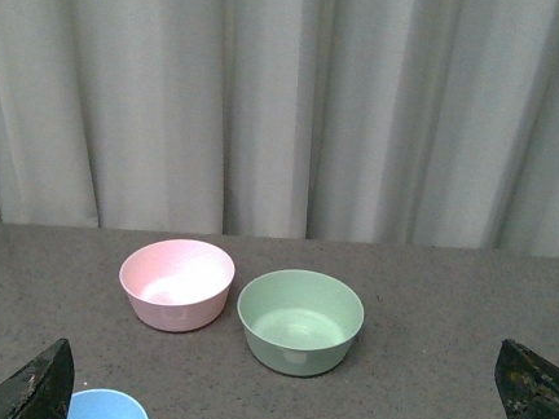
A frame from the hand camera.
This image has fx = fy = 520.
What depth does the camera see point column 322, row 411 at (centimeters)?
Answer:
43.1
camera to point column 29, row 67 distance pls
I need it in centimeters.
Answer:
57.6
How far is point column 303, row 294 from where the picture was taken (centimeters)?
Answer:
53.9
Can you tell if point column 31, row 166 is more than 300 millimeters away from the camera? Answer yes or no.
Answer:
yes
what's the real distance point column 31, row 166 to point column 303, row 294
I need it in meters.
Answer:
0.385
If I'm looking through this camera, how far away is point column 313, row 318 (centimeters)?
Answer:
53.1
